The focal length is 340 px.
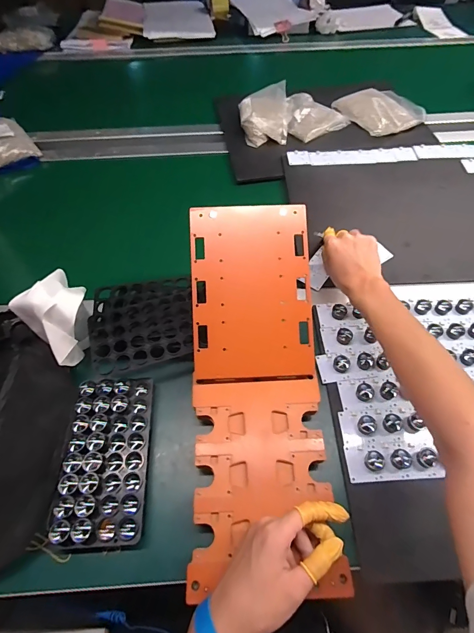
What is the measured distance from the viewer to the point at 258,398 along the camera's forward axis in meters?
0.455

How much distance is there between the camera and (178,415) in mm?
483

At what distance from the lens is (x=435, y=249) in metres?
0.829

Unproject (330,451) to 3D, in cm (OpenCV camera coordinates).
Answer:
(12.4, 17.8, 45.3)

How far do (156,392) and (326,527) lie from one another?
27.8cm

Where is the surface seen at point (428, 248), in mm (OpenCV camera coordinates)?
(465, -164, 835)

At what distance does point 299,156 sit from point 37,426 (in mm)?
710

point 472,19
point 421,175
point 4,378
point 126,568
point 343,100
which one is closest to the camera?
point 126,568

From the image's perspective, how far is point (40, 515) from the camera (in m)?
0.401

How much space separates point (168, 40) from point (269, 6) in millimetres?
367

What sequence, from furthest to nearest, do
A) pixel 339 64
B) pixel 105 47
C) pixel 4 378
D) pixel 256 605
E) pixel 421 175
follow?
pixel 339 64 > pixel 105 47 > pixel 421 175 > pixel 4 378 > pixel 256 605

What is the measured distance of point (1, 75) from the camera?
40.09 inches

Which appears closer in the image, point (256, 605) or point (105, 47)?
point (256, 605)

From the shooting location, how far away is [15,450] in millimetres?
433

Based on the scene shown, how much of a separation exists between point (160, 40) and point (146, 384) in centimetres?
114.3

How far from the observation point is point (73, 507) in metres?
0.392

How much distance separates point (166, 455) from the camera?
0.453m

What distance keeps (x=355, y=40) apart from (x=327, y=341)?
116.6cm

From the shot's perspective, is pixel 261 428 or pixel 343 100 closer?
pixel 261 428

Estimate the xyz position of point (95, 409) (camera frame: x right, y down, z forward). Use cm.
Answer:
(-18.5, 12.2, 44.9)

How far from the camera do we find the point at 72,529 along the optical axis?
14.95 inches

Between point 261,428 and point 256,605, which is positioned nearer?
point 256,605

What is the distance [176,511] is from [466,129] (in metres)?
1.054
